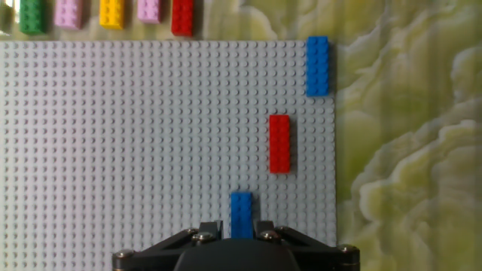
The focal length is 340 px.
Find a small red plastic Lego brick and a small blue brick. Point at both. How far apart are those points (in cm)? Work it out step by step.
Small red plastic Lego brick: pixel (279, 120), depth ≈ 27.5 cm
Small blue brick: pixel (317, 42), depth ≈ 27.4 cm
Offset in the image plane ≈ 7.0 cm
Depth offset = 27.5 − 27.4 = 0.1 cm
Straight-line distance = √(offset in the image plane² + depth offset²) = √(7.0² + 0.1²) = 7.0 cm
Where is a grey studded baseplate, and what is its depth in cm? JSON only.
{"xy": [134, 117], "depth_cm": 28.3}
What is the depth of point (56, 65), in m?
0.284
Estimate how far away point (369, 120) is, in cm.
28.6
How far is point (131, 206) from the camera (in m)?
0.280
